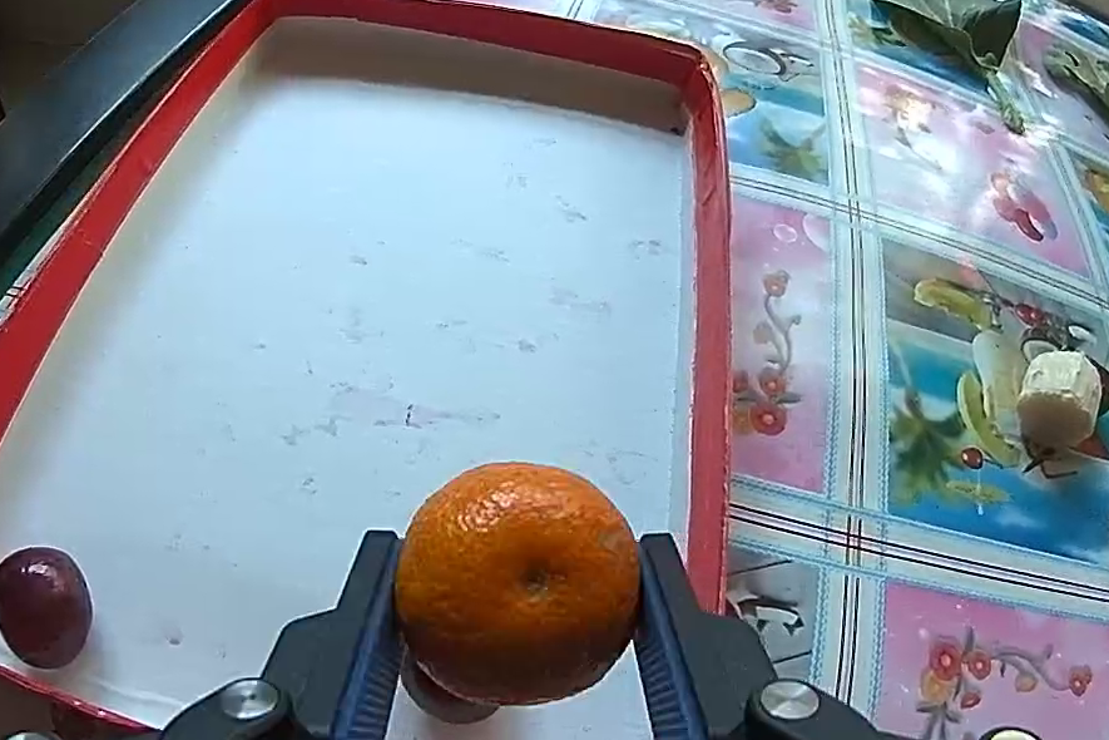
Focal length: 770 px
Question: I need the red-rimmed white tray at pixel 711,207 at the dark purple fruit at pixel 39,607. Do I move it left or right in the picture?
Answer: Left

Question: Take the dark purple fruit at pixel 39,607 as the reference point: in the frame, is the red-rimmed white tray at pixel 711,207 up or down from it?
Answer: Up

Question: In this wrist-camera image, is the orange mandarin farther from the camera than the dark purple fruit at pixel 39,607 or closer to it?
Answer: Closer

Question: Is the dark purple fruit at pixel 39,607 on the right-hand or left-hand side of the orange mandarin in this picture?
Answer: Left

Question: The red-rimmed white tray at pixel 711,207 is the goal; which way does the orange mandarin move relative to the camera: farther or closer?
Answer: Farther

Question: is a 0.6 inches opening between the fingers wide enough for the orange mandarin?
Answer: No

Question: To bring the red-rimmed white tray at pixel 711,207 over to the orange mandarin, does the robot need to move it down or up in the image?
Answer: Down

